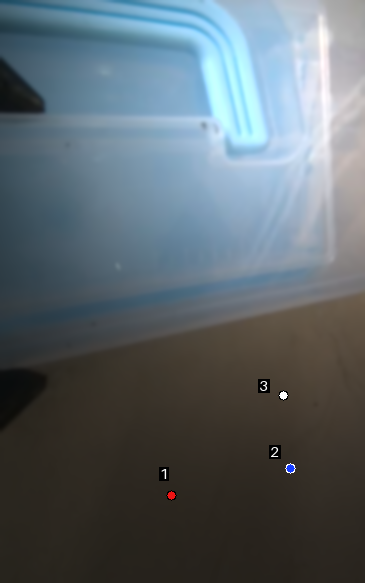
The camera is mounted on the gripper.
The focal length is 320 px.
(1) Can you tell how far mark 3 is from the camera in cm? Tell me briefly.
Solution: Maybe 24.4 centimetres.
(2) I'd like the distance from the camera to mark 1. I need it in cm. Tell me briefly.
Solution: That's 21.5 centimetres.
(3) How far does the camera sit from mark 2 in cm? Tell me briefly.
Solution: The depth is 23.5 centimetres.
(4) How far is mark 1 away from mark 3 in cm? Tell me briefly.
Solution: I'd say 9.1 centimetres.
